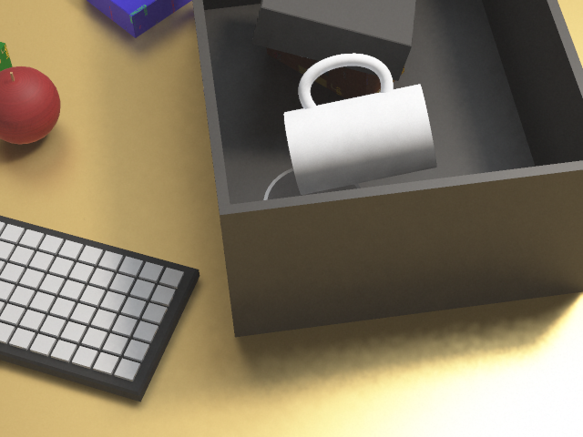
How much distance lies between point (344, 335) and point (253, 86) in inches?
11.59

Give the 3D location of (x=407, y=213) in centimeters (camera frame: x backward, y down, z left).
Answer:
(-97.6, -0.4, -8.8)

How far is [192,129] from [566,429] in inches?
17.62

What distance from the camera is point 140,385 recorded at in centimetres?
104.1

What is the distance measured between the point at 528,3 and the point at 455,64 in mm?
143

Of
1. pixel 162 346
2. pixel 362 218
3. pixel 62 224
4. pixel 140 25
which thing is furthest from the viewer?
pixel 140 25

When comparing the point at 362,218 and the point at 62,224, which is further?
the point at 62,224

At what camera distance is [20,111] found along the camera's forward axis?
1.168 meters

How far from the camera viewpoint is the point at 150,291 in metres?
1.092

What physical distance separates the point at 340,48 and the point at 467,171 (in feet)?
0.556

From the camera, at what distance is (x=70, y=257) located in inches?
43.96

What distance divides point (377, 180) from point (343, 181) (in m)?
0.143

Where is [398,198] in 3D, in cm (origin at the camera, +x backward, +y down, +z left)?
(-96.0, -1.5, -8.0)

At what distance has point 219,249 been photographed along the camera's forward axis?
3.732 ft

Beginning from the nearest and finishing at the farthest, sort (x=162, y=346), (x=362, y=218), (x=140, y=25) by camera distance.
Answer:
(x=362, y=218), (x=162, y=346), (x=140, y=25)

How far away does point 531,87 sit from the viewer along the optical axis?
3.797ft

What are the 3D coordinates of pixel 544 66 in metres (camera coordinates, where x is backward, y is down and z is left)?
(-1.105, -0.131, -0.216)

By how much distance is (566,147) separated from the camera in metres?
1.069

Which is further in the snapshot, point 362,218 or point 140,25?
point 140,25

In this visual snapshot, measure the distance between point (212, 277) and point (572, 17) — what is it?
1.533ft

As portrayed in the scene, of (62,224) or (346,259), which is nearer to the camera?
(346,259)

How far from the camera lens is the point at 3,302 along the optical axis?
109.0 centimetres

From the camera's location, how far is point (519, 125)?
3.969ft
